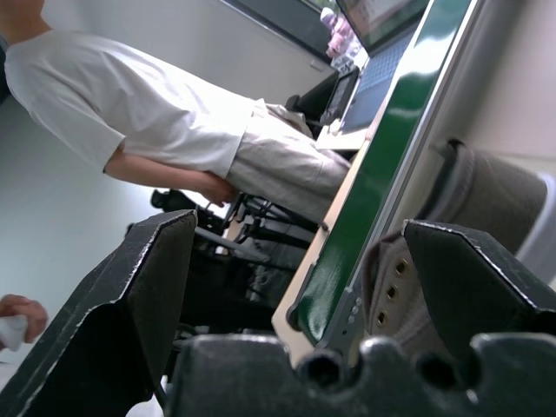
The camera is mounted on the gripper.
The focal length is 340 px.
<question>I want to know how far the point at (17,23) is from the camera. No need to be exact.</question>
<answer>81 cm</answer>
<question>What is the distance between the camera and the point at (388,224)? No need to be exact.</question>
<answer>33 cm</answer>
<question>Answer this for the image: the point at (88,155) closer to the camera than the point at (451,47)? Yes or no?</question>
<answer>no</answer>
